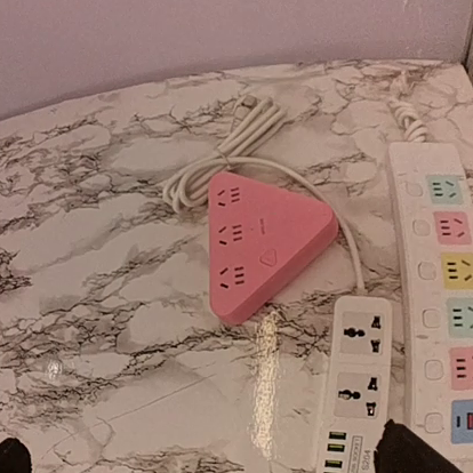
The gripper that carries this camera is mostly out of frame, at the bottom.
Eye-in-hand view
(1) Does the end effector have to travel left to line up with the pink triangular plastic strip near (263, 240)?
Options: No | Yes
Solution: No
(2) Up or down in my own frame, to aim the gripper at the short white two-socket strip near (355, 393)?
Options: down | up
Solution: down
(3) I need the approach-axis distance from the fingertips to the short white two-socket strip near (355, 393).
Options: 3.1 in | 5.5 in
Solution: 5.5 in
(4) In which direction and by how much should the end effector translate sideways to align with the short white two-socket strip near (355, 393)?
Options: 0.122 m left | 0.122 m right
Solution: 0.122 m right
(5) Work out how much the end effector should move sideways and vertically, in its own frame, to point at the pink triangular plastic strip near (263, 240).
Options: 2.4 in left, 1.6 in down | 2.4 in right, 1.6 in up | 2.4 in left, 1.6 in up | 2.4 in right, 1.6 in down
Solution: 2.4 in right, 1.6 in down
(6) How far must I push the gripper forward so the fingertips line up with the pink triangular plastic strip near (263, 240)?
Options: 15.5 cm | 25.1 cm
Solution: 25.1 cm
